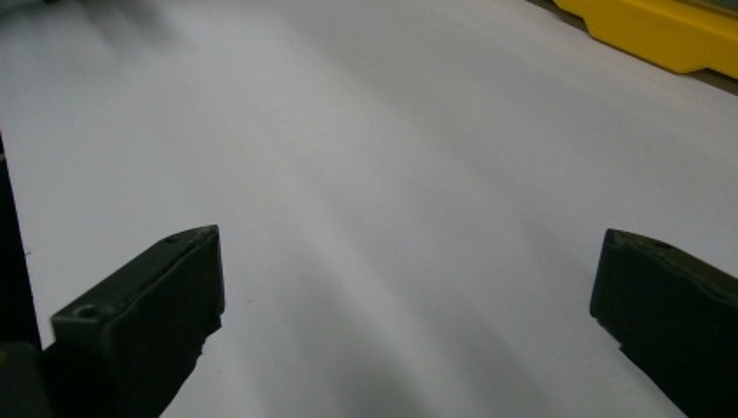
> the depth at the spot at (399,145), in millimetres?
about 180 mm
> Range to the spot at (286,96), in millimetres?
about 210 mm
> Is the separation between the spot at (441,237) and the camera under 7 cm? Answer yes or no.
no
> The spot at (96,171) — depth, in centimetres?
about 19.5 cm
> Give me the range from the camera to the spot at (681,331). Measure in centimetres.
about 6.8 cm
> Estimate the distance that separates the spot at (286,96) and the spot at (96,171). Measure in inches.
about 4.2 in
